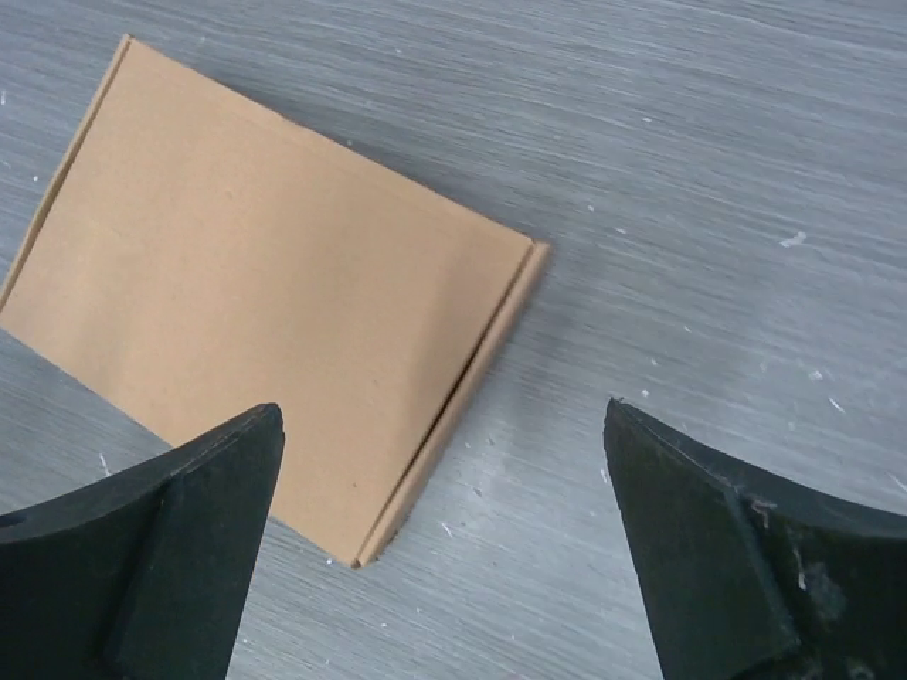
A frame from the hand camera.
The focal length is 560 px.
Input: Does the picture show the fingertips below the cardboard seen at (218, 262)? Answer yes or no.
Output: Yes.
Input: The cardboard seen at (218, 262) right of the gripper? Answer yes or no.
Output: No.
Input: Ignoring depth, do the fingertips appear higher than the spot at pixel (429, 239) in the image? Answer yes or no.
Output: No.
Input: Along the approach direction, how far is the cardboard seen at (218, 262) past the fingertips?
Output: Around 136 mm.
